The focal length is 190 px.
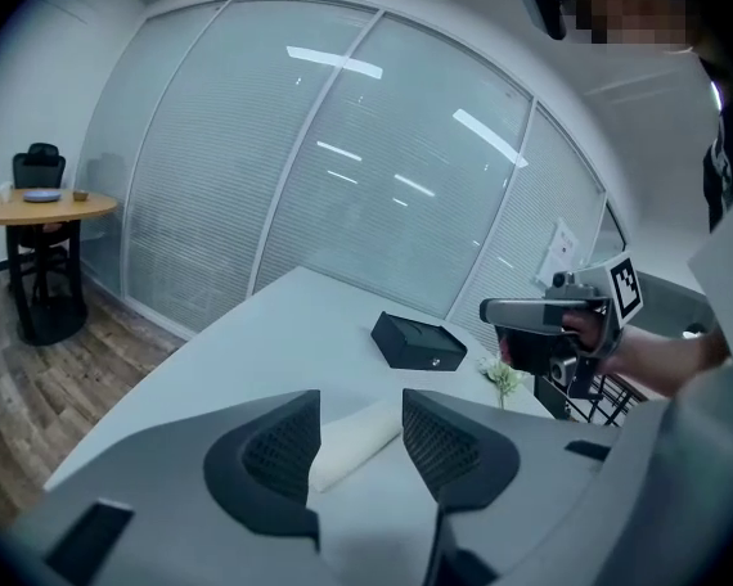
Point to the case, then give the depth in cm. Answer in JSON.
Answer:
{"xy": [418, 342], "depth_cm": 46.3}

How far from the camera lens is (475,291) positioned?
111.4 centimetres

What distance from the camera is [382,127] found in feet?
2.663

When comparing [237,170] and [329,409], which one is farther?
[237,170]

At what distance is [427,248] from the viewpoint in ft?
3.328

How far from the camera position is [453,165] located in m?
0.889

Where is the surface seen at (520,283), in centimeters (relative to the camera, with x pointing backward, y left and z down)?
(-113.1, -104.9, -7.1)

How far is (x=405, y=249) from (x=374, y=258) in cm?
17.1

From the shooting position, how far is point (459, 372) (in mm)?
552

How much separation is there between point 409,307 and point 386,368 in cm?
66.9

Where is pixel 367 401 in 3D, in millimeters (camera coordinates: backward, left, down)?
(-318, -1, 194)

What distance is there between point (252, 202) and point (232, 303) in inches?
23.28

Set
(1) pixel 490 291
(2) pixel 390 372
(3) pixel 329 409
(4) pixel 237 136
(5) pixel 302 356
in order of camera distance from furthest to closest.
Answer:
(1) pixel 490 291 → (4) pixel 237 136 → (2) pixel 390 372 → (5) pixel 302 356 → (3) pixel 329 409

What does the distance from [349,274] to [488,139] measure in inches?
44.55

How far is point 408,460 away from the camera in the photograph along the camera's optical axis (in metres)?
0.225

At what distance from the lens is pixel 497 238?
1.027 m

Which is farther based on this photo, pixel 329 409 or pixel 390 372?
pixel 390 372

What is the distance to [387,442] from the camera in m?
0.247
